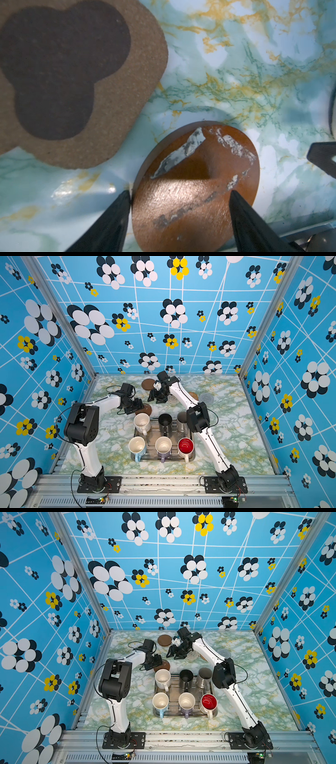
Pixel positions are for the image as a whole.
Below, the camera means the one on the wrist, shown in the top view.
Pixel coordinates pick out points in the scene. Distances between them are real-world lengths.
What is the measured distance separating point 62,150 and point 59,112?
0.018m

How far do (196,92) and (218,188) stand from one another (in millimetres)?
71

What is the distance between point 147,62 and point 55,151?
0.209 ft

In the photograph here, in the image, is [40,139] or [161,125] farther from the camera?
[161,125]

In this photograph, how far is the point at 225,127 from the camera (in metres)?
0.097

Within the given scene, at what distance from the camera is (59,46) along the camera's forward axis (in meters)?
0.066

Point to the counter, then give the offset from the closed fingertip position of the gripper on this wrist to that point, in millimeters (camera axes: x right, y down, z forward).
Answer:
(252,65), offset (60, -90, 8)

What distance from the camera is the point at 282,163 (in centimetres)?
14.7

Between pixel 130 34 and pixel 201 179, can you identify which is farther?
pixel 201 179

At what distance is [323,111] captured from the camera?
0.149 meters

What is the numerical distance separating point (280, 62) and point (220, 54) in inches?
2.55

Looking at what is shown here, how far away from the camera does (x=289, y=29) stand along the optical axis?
0.352ft

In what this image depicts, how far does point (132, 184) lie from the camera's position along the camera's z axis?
0.332 feet

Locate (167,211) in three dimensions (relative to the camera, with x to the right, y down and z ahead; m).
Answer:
(0.000, 0.054, 0.100)

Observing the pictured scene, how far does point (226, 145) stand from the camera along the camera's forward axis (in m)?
0.101

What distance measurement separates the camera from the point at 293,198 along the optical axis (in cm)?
17.0

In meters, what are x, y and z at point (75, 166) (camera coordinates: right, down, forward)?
(-0.049, 0.020, 0.081)
